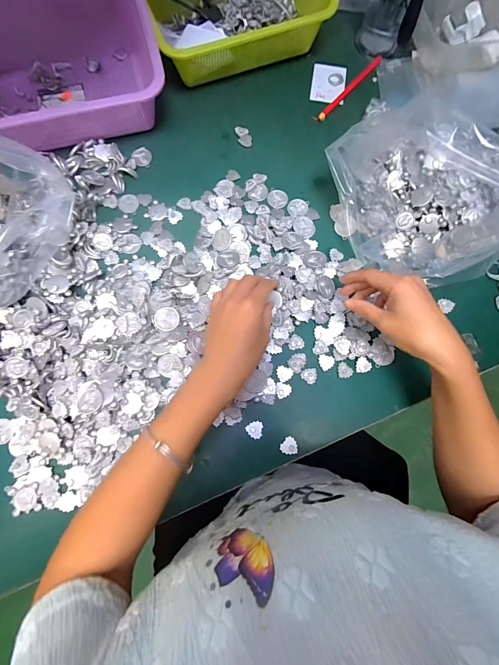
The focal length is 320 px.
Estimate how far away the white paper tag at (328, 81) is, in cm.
50.9
